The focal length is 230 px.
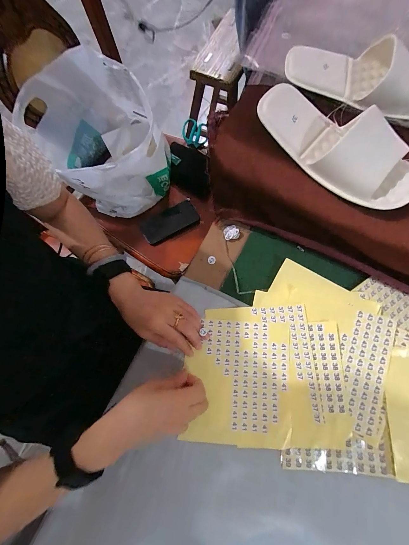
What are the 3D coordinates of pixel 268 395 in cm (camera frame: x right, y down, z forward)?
(9.3, 17.9, 34.1)

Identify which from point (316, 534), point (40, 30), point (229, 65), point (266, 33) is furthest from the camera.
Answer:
point (229, 65)

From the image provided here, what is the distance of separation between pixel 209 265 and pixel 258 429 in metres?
0.255

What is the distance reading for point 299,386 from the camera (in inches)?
13.49

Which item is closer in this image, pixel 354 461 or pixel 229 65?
pixel 354 461

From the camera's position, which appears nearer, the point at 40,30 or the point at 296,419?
the point at 296,419

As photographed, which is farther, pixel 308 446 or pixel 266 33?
pixel 266 33

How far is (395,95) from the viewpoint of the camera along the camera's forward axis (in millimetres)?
315

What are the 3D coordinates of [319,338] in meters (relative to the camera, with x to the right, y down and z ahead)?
(0.175, 0.101, 0.357)

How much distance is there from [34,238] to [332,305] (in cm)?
45.9

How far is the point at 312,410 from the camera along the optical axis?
333 millimetres

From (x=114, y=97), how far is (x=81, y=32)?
17.6 centimetres

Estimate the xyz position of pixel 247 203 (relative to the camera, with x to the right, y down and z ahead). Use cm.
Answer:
(7.0, -11.2, 38.0)

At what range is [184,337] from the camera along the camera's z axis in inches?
13.42

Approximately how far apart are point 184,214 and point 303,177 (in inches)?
17.45

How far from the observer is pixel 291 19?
393 millimetres

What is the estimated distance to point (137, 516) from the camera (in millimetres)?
307

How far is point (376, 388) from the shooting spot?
334mm

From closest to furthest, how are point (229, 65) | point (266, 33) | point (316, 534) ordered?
point (316, 534) < point (266, 33) < point (229, 65)

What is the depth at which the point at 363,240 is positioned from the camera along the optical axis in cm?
33.1

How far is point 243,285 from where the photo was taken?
39.3 centimetres

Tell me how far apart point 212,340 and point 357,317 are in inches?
8.88

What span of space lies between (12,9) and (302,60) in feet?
1.826
